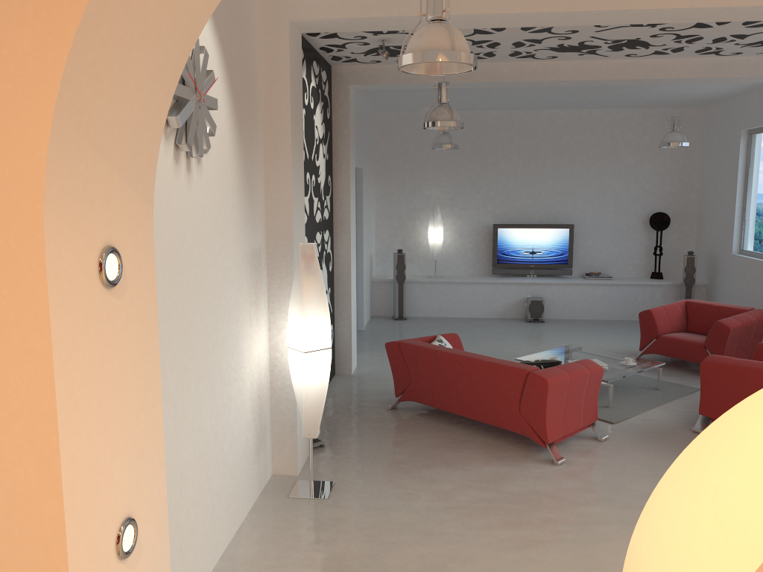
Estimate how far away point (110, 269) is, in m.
1.589
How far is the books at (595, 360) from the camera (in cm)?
699.6
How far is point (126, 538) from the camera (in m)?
1.688
